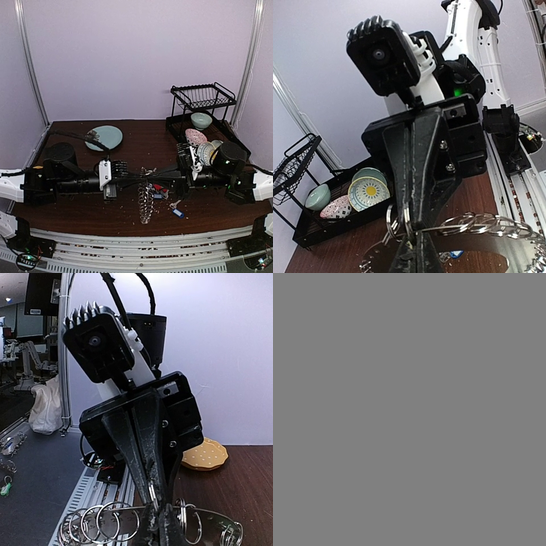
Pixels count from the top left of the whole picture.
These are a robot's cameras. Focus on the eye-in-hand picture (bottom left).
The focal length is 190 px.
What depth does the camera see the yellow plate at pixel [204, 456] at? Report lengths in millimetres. About 596 millimeters from the camera.
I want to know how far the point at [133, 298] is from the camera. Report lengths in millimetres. 599 millimeters.
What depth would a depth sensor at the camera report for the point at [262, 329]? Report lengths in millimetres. Its depth is about 585 millimeters.
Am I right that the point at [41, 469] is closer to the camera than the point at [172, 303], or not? yes
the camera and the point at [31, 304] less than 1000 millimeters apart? yes
